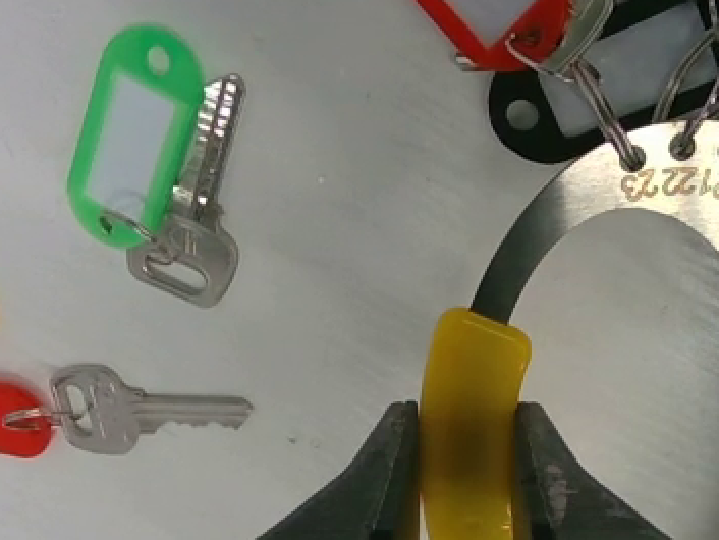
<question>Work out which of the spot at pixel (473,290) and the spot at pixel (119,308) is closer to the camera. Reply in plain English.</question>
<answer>That's the spot at pixel (473,290).</answer>
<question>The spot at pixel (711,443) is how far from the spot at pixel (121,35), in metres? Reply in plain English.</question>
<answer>roughly 0.149 meters</answer>
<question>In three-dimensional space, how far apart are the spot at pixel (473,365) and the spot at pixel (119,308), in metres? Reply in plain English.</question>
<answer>They're about 0.099 meters apart.</answer>
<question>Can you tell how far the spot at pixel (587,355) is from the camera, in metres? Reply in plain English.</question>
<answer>The camera is 0.165 meters from the spot at pixel (587,355).</answer>
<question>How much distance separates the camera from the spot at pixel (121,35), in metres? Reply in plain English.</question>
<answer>Looks like 0.168 meters.</answer>
